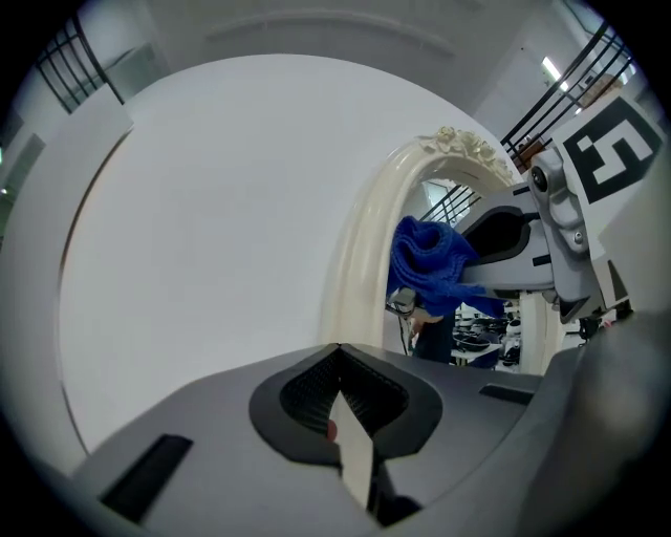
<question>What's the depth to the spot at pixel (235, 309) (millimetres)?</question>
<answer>121</answer>
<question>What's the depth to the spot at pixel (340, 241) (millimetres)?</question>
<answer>140</answer>
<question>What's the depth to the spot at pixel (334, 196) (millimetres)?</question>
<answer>156</answer>
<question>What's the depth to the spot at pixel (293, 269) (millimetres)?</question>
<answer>134</answer>
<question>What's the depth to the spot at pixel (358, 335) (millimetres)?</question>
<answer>116</answer>
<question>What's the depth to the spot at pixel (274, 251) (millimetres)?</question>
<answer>137</answer>
